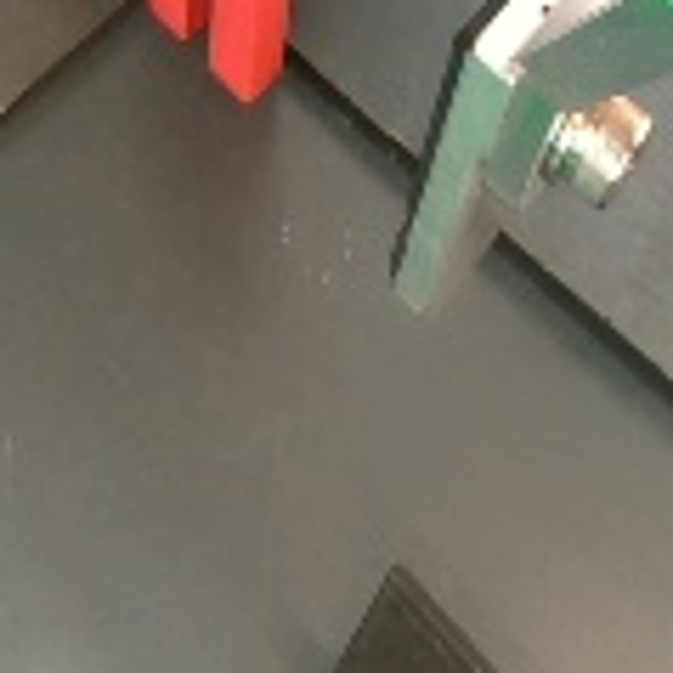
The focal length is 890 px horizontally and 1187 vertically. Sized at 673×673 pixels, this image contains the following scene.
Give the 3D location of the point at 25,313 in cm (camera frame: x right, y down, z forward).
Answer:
(-11.5, -0.6, 31.6)

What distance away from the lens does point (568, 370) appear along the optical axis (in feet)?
1.13

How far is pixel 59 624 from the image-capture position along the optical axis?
27.5cm

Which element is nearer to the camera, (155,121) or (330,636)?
(330,636)

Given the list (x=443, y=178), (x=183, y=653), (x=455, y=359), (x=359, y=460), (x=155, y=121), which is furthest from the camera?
(x=155, y=121)

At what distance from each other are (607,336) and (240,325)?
0.13 meters

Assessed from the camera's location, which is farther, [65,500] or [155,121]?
[155,121]

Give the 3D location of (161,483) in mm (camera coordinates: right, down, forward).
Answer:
(-59, 37, 300)

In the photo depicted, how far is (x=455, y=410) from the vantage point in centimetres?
33.0

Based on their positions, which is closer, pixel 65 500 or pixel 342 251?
pixel 65 500

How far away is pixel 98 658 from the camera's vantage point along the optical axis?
274mm

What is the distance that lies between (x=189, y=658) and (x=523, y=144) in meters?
0.20

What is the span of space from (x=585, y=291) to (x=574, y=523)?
0.208ft

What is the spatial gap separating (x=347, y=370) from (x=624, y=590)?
0.336ft

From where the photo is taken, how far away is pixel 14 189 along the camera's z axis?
0.34m

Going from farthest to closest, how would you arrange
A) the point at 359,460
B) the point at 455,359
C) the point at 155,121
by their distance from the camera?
the point at 155,121, the point at 455,359, the point at 359,460

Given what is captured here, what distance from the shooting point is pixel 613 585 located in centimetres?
31.3

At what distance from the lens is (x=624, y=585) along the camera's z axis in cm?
31.4

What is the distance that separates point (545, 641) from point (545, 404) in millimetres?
64

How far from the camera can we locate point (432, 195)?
12.9 centimetres

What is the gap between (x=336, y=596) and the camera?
29.6cm

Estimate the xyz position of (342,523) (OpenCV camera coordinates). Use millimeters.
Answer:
(1, 46, 306)

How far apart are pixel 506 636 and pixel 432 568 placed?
0.03 m
